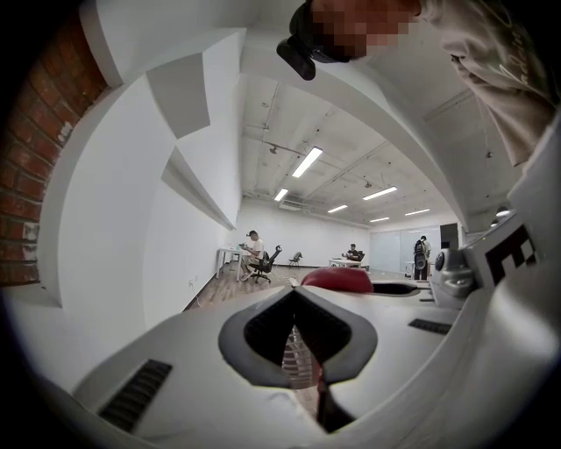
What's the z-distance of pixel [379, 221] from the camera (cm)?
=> About 539.9 cm.
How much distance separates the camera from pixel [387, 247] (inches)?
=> About 191.1 in.
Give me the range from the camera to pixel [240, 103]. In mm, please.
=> About 1444 mm.
